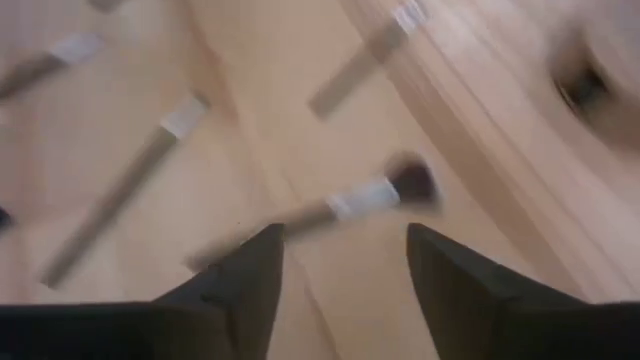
The side of the gripper that the small flat-tip brush @ <407, 186> is on is the right.
The forward offset of the small flat-tip brush @ <407, 186> from the gripper's fingertips along the approach axis is 9.6 cm.
The left/right gap between the gripper fingers and the thin brush @ <181, 121> measures 10.2 cm to the left.
The forward distance from the fingertips along the approach axis to the thin brush @ <181, 121> is 12.2 cm.
